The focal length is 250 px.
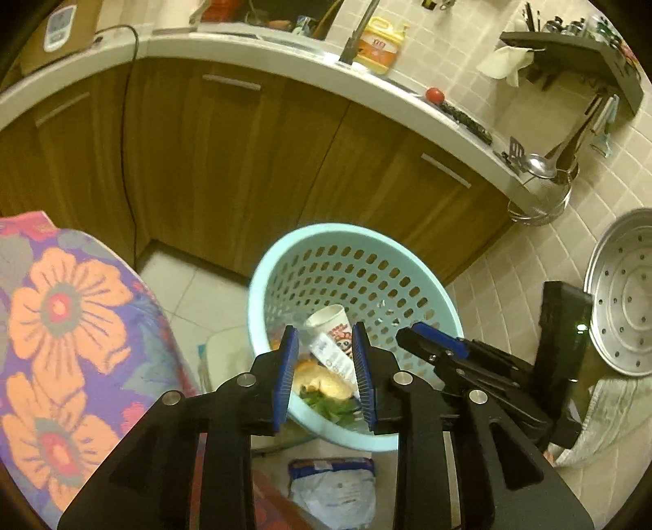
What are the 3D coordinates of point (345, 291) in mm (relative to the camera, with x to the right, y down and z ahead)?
(30, 35, 407)

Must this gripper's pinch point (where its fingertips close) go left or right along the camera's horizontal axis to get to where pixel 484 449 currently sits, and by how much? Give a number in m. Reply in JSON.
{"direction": "right", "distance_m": 0.043}

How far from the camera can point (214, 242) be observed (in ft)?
2.549

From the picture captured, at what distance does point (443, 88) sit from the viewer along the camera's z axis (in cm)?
72.4

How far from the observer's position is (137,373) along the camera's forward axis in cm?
10.0

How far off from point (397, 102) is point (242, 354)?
54.0 centimetres

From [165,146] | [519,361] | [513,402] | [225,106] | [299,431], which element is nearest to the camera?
[513,402]

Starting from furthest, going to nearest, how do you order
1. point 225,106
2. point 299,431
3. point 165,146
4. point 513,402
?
point 165,146, point 225,106, point 299,431, point 513,402

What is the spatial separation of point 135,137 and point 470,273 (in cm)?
101.9

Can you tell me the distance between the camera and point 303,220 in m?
0.649

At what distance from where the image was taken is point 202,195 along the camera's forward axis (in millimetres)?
625

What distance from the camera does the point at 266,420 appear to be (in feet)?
0.207

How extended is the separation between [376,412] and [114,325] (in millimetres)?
148

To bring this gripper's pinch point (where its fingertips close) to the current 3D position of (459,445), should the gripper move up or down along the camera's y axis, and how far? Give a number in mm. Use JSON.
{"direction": "down", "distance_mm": 22}

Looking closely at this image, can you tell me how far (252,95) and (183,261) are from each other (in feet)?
2.473

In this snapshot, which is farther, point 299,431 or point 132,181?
point 132,181

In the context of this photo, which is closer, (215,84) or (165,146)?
(215,84)

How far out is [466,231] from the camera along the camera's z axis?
586 mm

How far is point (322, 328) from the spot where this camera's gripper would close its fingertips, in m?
0.275

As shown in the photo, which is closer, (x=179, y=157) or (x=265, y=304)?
(x=265, y=304)

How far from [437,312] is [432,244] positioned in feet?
1.199

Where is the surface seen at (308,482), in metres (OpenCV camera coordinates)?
(-0.054, 0.625, 0.538)

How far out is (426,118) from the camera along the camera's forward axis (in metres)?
0.389

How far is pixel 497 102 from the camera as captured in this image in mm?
587

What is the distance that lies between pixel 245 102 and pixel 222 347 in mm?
486

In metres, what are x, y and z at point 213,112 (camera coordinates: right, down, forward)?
(-0.254, -0.353, 0.439)

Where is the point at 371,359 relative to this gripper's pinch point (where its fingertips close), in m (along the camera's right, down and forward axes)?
(0.018, 0.001, -0.037)
